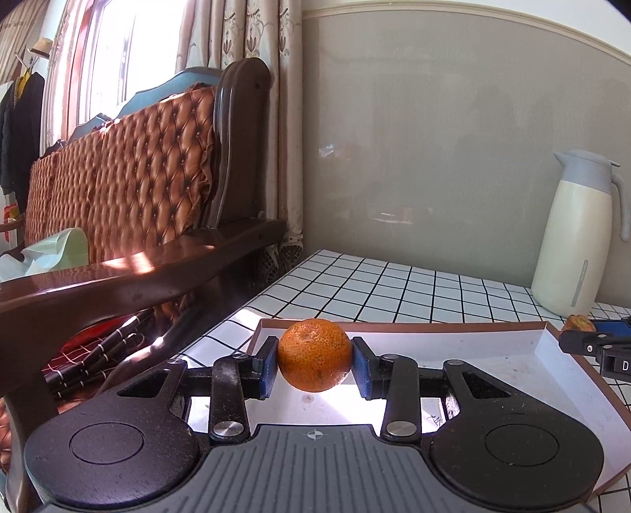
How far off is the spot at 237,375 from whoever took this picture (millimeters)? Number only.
87

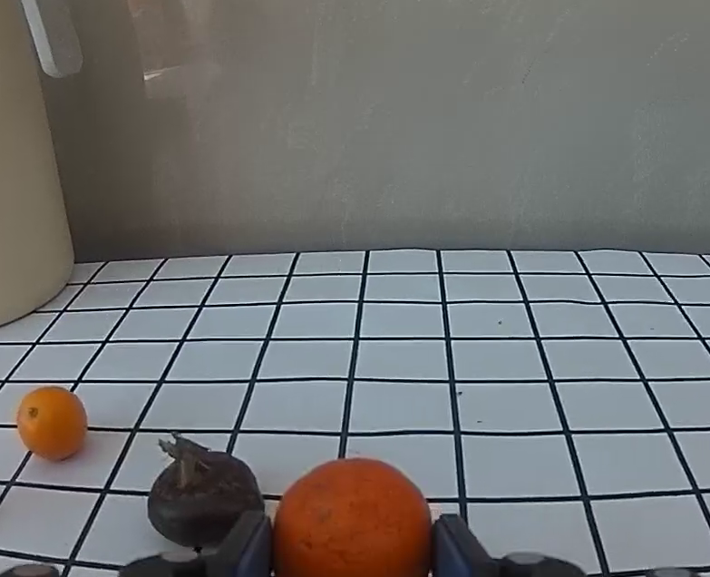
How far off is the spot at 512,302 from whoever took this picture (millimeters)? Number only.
385

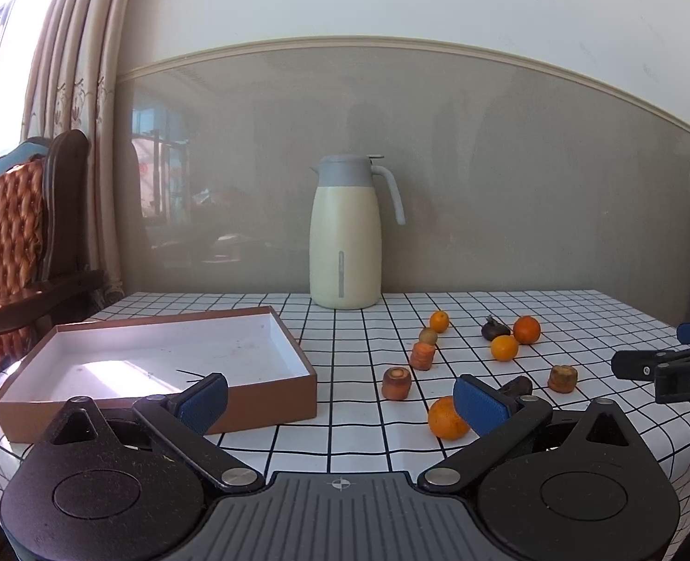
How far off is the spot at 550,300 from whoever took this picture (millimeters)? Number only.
657

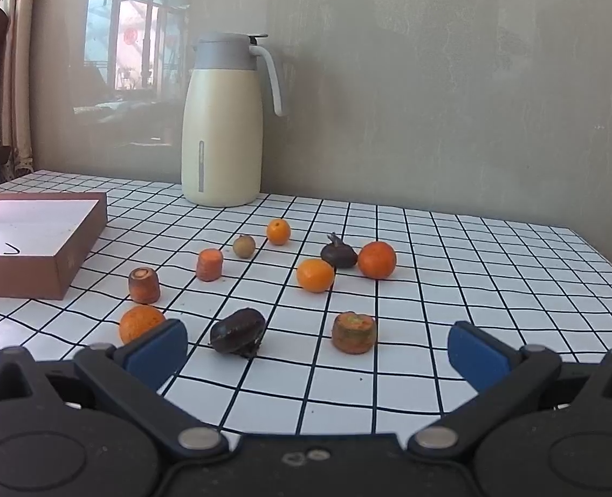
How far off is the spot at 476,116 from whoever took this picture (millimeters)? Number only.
635

